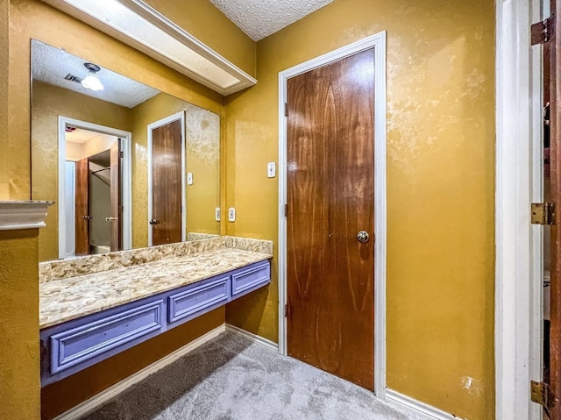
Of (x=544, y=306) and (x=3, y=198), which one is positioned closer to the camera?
(x=3, y=198)

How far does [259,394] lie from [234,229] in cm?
124

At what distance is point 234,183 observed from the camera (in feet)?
7.08

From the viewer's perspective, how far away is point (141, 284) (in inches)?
46.7

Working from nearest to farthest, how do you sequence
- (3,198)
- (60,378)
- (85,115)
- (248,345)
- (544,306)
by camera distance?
(3,198)
(60,378)
(544,306)
(85,115)
(248,345)

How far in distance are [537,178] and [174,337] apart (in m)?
2.39

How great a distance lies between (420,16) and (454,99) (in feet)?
1.77

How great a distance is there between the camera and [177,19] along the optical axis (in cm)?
143

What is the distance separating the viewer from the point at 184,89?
1.85 meters

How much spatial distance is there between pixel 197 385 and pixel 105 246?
108cm

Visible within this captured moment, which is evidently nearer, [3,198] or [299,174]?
[3,198]

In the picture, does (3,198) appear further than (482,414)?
No

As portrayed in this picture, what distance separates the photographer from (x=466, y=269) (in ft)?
3.99

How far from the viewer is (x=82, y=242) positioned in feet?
4.49

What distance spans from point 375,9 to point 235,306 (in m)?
2.50

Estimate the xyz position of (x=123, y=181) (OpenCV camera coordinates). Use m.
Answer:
(-1.09, -0.19, 1.61)

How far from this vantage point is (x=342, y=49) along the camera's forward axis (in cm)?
156

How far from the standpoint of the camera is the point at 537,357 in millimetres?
1023

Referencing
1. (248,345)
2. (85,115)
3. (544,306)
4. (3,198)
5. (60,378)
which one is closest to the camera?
(3,198)

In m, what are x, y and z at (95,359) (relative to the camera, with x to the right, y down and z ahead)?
(-0.76, 0.61, 0.96)

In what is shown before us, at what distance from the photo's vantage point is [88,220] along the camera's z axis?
141cm

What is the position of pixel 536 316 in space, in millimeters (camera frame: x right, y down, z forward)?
(1121, 468, 1021)

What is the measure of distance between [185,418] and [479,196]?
1.98 metres
